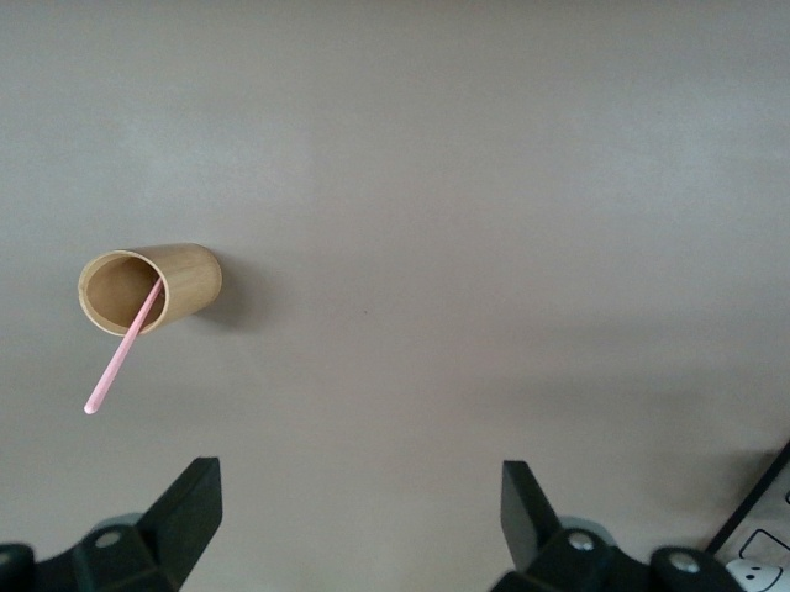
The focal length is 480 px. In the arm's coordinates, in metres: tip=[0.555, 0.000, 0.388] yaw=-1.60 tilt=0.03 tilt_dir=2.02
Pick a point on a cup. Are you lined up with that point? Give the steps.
Cup: pixel (116, 283)
Where the gripper would land: (395, 305)
Error right in the image ≈ -0.273 m
Error up in the image ≈ 0.037 m
Image right, in the arm's axes = (cos(yaw), sin(yaw)) = (cos(-1.60), sin(-1.60)) = (-0.029, -1.000)
Image up, in the arm's axes = (-sin(yaw), cos(yaw)) = (1.000, -0.029)
Move = error right · image right + error up · image up = -0.273 · (-0.029, -1.000) + 0.037 · (1.000, -0.029) = (0.045, 0.272) m
Target = tip + move = (0.555, 0.000) + (0.045, 0.272) = (0.600, 0.272) m
Distance to move = √(0.045² + 0.272²) = 0.276 m
Lined up (within 0.02 m)? 0.276 ≥ 0.02, so no
